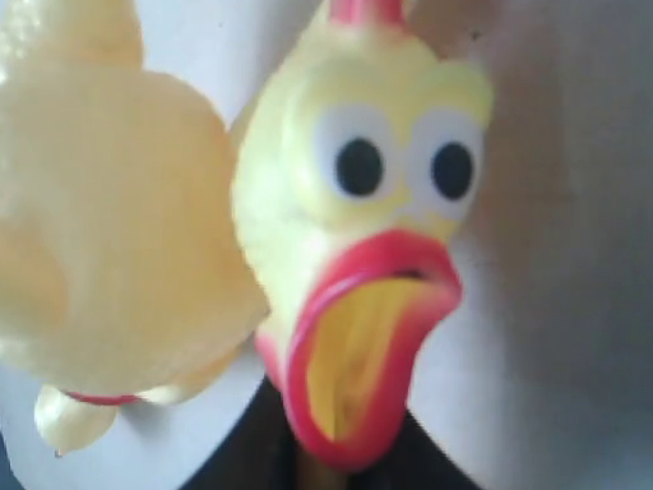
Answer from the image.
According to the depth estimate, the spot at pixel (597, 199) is 0.107 m from the camera.
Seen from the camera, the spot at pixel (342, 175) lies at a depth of 0.076 m.
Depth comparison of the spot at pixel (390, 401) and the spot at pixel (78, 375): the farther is the spot at pixel (78, 375).
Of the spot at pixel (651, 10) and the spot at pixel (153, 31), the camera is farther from the spot at pixel (153, 31).
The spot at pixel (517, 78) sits 0.113 m from the camera.
